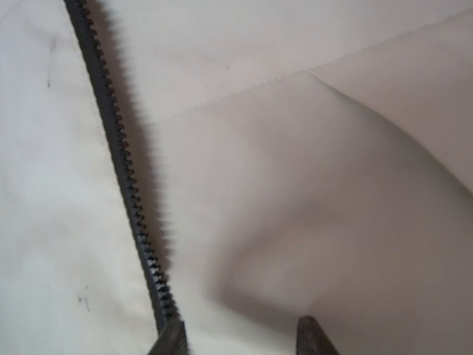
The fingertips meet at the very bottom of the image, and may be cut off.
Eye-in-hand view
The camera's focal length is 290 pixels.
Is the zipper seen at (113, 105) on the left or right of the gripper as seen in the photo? left
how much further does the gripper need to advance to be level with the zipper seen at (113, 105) ~6 centimetres
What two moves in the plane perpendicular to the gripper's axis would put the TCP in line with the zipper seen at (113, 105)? 5 centimetres left, 6 centimetres up
